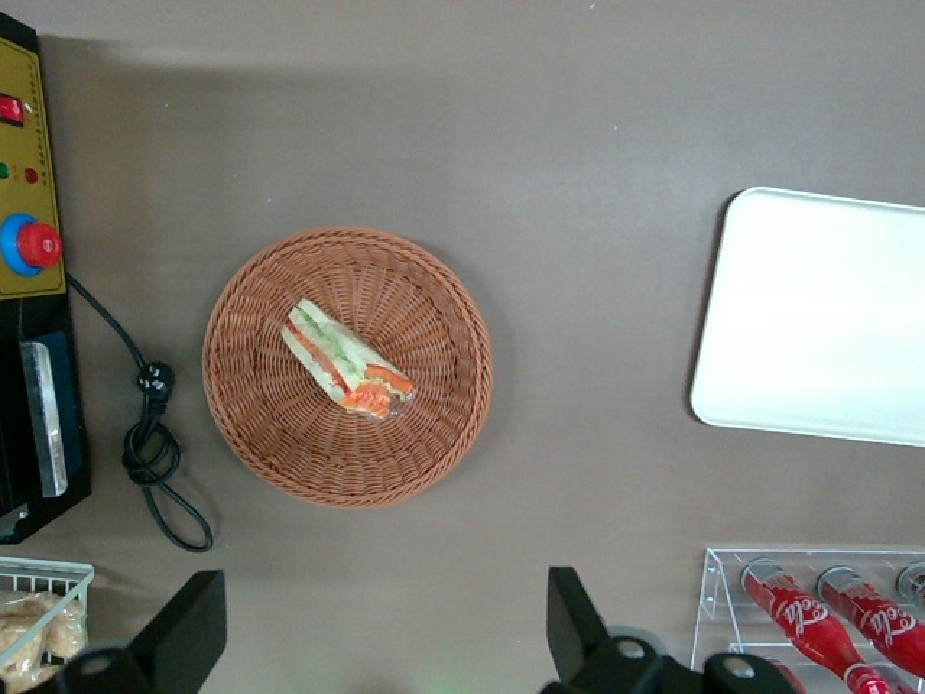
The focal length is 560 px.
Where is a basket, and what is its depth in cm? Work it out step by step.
Position in the image: (262, 435)
Edge pixels: (203, 367), (492, 367)
Apparent size = 492 - 203 = 289 px
Actual size ≈ 29.3 cm
Depth = focal length · actual size / apparent size = 560 · 29.3 / 289 = 56.8 cm
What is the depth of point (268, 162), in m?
0.587
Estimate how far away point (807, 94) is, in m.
0.589
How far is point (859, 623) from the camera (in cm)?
62.2
